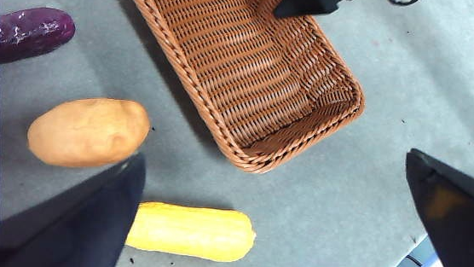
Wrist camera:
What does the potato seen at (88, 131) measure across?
Approximately 0.055 meters.
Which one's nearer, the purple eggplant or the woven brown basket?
The purple eggplant.
